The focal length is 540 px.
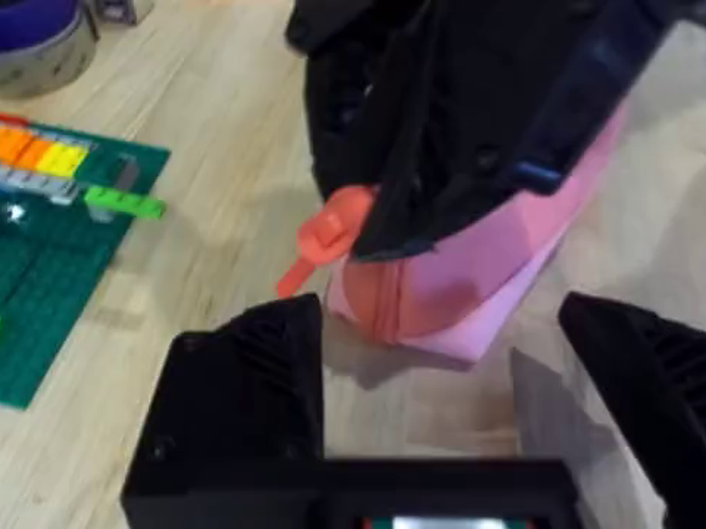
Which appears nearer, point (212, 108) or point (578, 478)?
point (578, 478)

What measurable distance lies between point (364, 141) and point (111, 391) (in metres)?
0.150

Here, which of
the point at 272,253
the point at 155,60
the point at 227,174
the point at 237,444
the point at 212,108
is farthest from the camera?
the point at 155,60

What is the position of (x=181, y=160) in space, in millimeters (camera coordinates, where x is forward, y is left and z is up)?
(303, 99, 60)

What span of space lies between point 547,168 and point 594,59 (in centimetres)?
2.3

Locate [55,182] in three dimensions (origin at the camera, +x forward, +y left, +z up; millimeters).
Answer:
(211, 121, 33)

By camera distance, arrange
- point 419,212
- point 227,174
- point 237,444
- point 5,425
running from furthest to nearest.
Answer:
point 227,174 → point 5,425 → point 419,212 → point 237,444

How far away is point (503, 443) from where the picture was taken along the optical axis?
0.744ft

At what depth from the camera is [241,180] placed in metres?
0.299

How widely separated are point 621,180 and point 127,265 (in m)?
0.286

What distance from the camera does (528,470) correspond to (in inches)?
4.05

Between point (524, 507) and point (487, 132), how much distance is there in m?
0.076

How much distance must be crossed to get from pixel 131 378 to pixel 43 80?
21.1 centimetres

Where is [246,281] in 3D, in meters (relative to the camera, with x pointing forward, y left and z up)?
(0.260, 0.052, -0.008)

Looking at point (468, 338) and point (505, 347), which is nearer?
point (468, 338)

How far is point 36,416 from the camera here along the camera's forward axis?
0.209m

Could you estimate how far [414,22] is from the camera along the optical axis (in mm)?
138

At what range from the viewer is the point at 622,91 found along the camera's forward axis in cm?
11.9

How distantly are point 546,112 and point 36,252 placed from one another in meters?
0.238

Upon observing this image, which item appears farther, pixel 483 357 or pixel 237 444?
pixel 483 357

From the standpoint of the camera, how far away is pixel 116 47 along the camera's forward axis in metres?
0.361

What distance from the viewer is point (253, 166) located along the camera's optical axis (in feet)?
1.003

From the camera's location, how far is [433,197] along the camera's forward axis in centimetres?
14.0
